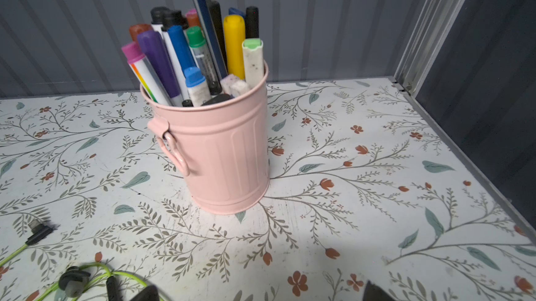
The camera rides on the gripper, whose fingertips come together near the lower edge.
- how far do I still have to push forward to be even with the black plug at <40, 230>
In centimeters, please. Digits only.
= 9.4
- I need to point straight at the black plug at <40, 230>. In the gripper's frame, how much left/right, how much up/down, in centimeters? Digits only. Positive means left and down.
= 21.7, 4.2
